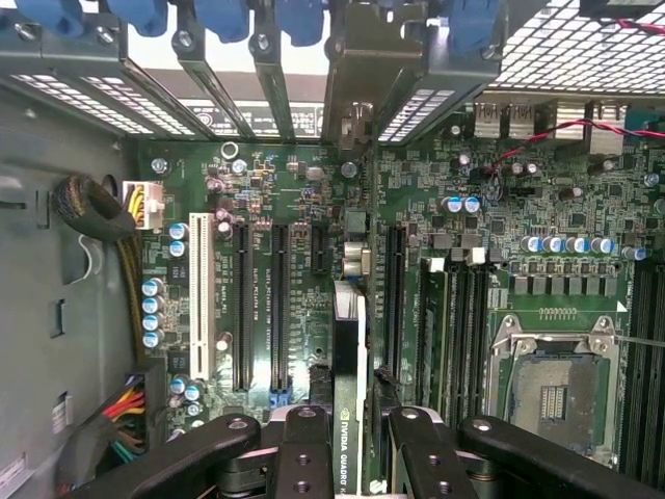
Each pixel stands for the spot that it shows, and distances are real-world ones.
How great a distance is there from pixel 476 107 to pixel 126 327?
8.37 inches

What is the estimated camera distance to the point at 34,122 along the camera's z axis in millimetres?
143

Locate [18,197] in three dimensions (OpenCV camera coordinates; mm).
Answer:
(-106, -19, 137)

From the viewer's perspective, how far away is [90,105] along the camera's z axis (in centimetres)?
15.1

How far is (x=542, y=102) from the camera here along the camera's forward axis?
0.195 m

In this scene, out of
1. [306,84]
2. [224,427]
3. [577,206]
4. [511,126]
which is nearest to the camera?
[224,427]

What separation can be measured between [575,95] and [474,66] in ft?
0.349

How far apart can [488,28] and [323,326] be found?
0.535ft

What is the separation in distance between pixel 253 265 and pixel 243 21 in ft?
0.452

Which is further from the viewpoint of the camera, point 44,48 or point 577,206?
point 577,206

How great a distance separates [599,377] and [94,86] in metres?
0.282

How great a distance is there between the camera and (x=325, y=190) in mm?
220

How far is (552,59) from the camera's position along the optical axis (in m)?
0.147

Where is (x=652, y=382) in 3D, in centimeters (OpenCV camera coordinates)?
(18.6, 7.4, 23.5)

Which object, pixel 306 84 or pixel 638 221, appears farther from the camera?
pixel 638 221

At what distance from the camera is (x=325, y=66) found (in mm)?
114

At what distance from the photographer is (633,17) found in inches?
3.77

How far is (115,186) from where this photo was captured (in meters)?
0.204

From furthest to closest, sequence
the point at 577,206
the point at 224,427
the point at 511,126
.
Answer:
the point at 577,206, the point at 511,126, the point at 224,427

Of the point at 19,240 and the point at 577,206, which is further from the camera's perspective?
the point at 577,206

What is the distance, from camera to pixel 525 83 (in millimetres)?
175

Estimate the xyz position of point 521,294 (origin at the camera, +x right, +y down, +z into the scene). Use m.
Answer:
(0.106, 0.023, 0.228)

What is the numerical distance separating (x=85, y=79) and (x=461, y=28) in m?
0.109
